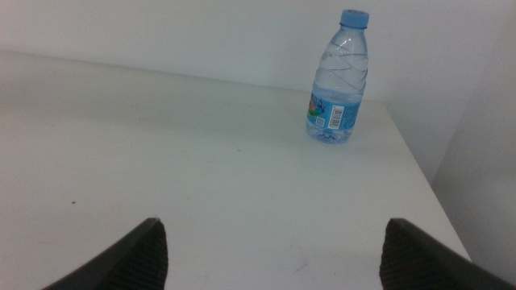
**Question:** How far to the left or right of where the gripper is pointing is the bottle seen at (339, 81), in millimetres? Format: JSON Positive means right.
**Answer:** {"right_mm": 92}

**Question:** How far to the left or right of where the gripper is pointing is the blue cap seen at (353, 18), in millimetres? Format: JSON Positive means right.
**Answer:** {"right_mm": 102}

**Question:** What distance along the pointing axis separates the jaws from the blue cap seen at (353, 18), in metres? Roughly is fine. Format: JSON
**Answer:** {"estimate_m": 0.35}

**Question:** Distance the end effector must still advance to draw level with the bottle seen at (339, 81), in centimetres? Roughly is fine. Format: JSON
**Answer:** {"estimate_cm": 35}

